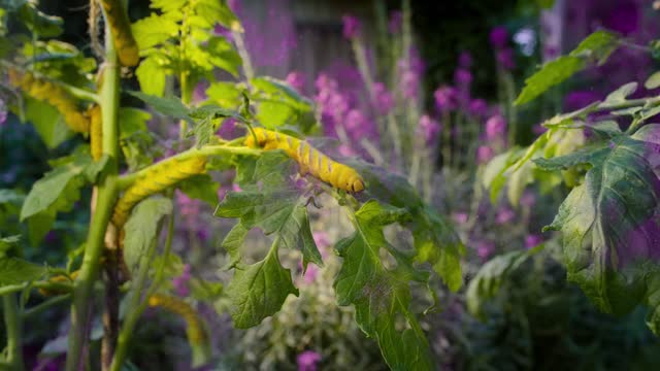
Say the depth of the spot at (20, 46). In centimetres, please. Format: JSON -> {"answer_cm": 72.1}
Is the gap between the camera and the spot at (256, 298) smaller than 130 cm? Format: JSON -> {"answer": true}
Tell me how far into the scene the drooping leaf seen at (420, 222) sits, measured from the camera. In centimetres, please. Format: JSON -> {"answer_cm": 62.9}
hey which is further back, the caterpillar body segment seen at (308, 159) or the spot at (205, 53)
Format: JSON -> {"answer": "spot at (205, 53)"}
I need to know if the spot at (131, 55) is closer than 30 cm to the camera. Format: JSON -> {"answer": false}
